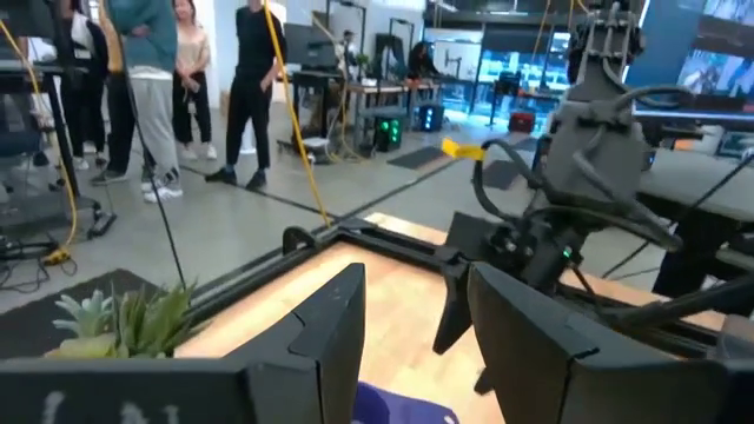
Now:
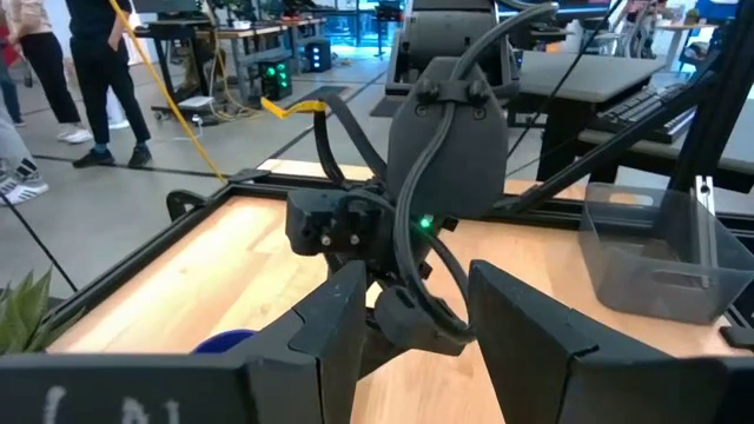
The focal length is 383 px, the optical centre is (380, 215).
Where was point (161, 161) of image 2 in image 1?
[274, 189]
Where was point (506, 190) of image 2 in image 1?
[618, 296]
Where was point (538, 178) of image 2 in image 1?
[659, 291]
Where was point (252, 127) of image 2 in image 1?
[358, 173]
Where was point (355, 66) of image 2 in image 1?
[464, 132]
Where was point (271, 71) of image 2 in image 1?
[385, 125]
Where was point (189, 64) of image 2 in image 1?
[316, 109]
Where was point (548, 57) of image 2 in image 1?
[680, 157]
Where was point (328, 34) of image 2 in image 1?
[443, 99]
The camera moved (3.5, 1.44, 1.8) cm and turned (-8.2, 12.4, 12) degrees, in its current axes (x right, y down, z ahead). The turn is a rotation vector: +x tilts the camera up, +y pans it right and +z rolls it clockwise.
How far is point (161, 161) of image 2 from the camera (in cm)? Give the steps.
Same point in image 1: (274, 189)
Lens distortion: small
Corrected for the turn = (274, 189) rotated by (8.2, -12.4, -12) degrees = (166, 163)
Disparity in x = 166 − 161 = 5 px, too small to triangulate
Estimated depth ≈ 321.3 cm
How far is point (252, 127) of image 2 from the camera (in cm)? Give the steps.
Same point in image 1: (358, 173)
Lens distortion: small
Corrected for the turn = (358, 173) rotated by (8.2, -12.4, -12) degrees = (256, 129)
Disparity in x = 256 − 252 = 4 px, too small to triangulate
Estimated depth ≈ 403.7 cm
